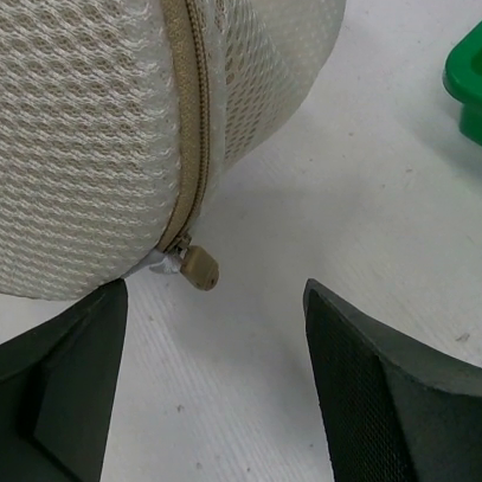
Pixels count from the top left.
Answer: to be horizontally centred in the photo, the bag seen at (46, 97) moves right.
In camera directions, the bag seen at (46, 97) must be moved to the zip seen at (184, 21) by 3.0 cm to the right, 1.4 cm up and 0.6 cm back.
